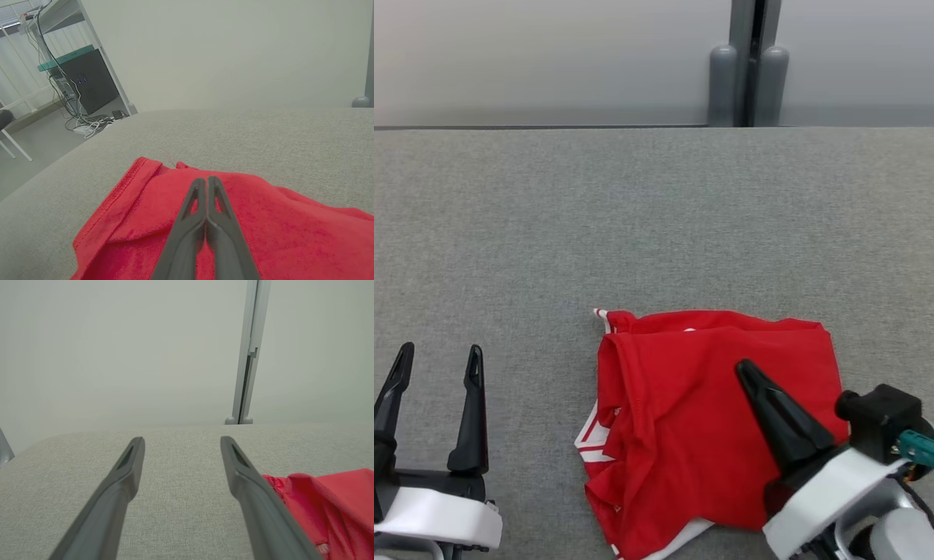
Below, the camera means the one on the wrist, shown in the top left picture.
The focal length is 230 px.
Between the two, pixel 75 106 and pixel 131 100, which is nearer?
pixel 131 100

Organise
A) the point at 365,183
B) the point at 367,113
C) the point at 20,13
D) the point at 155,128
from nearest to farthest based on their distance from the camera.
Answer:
1. the point at 365,183
2. the point at 367,113
3. the point at 155,128
4. the point at 20,13

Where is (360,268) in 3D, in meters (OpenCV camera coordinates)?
(0.086, 0.064, 0.101)

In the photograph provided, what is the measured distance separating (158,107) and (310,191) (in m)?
0.931

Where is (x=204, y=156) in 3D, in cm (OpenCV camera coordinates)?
(2.3, 2.3, 31.0)

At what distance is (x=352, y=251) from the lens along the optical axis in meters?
0.106

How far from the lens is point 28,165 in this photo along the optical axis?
173.3 centimetres

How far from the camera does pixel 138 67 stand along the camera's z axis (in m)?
1.011

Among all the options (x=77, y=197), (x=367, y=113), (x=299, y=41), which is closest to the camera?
(x=367, y=113)

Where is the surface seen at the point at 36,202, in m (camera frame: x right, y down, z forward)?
(-0.243, 0.102, 0.369)

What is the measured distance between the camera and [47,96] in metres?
2.921

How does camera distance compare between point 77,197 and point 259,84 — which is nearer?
point 77,197

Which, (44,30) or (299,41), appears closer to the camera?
(299,41)

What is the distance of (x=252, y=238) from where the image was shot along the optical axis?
0.408 ft

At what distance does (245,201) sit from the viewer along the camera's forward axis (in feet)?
0.456

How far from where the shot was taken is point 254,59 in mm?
694

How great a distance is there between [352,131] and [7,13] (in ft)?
11.318

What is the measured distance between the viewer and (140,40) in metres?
0.925

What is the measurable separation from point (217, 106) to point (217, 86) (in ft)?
0.262

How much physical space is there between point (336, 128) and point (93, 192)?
33.8 cm

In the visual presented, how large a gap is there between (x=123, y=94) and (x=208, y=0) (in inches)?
25.05

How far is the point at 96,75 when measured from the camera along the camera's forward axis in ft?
6.750

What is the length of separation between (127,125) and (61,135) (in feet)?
5.902
